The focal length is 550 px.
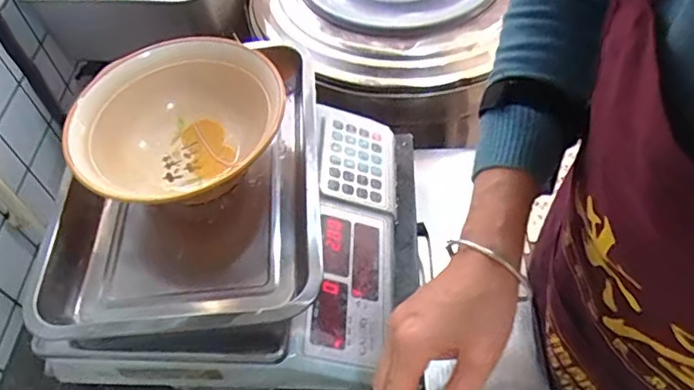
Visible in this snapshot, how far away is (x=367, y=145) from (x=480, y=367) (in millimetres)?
346

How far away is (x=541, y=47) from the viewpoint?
15.76 inches

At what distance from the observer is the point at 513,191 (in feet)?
1.263

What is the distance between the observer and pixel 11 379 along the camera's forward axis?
0.585m

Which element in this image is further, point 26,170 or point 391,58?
point 26,170

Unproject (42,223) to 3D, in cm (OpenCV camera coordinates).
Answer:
(-51.3, 4.8, 92.4)

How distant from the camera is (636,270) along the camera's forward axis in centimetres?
32.2

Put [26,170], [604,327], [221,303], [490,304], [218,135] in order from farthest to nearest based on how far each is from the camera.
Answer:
1. [26,170]
2. [218,135]
3. [221,303]
4. [604,327]
5. [490,304]

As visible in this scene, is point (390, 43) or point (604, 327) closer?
point (604, 327)

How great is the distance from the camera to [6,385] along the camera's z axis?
1.919ft

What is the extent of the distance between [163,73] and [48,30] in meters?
0.461

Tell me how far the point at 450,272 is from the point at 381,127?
324mm

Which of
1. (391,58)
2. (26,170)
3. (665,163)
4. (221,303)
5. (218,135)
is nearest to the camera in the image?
(665,163)

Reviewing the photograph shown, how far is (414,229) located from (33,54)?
74.9 cm

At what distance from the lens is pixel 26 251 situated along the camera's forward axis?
90.1 centimetres

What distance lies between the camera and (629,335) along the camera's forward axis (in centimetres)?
39.2

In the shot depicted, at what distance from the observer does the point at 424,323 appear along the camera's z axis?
369 mm

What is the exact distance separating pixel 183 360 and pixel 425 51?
1.858ft

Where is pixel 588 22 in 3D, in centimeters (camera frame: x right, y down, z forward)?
(16.6, -11.9, 38.0)

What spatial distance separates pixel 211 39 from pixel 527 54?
0.340 metres

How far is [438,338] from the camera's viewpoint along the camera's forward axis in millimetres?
364

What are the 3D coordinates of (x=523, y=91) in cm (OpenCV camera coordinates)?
(12.9, -7.6, 40.3)
